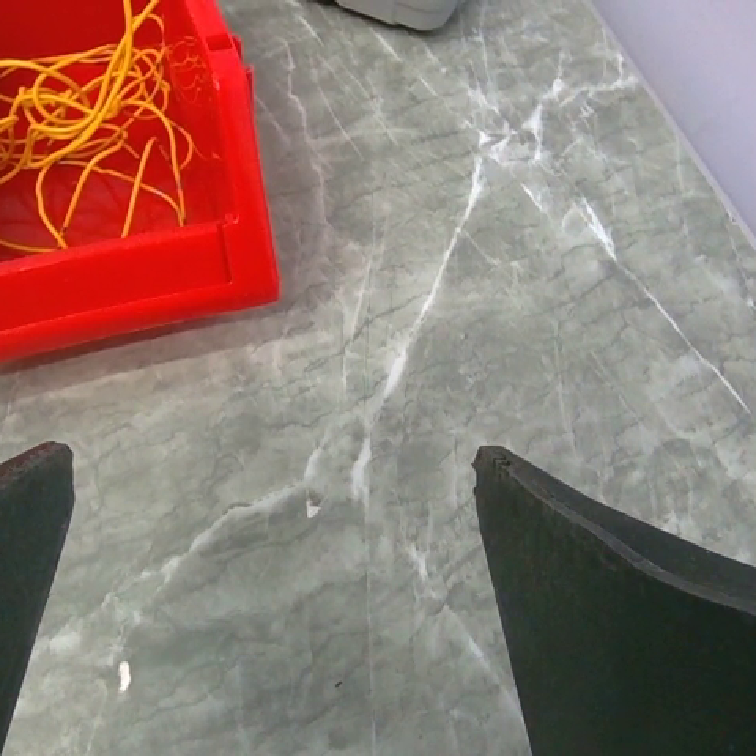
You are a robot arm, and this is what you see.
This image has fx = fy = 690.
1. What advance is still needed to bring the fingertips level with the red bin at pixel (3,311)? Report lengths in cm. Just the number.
6.4
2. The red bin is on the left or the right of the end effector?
left
